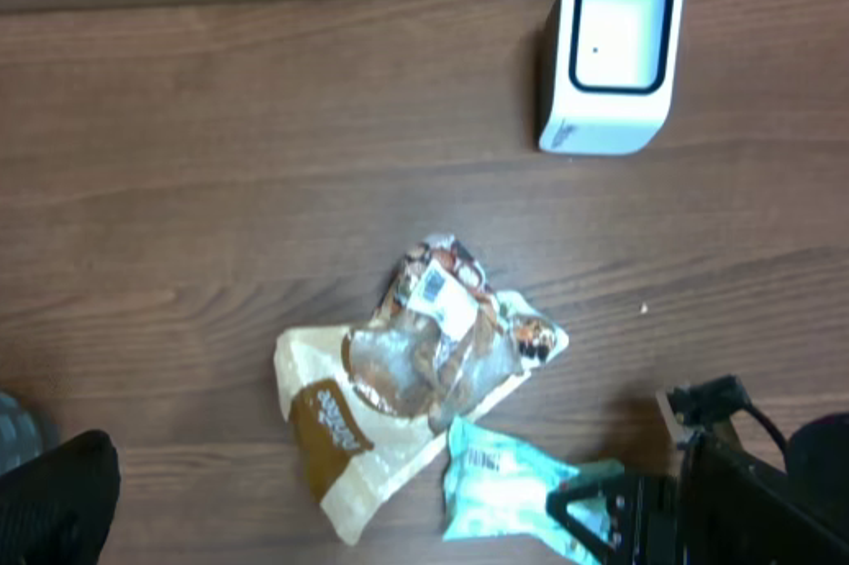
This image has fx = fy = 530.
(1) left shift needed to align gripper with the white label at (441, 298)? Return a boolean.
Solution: false
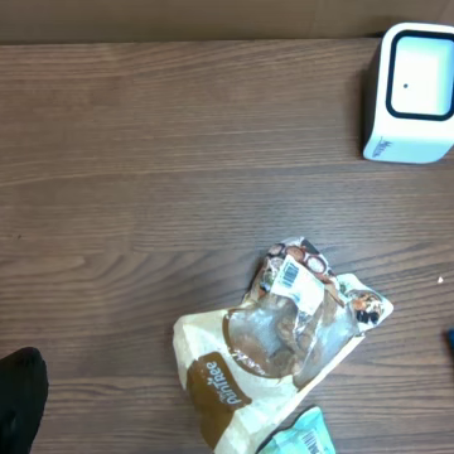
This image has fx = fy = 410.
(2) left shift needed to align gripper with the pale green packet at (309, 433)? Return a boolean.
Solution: false
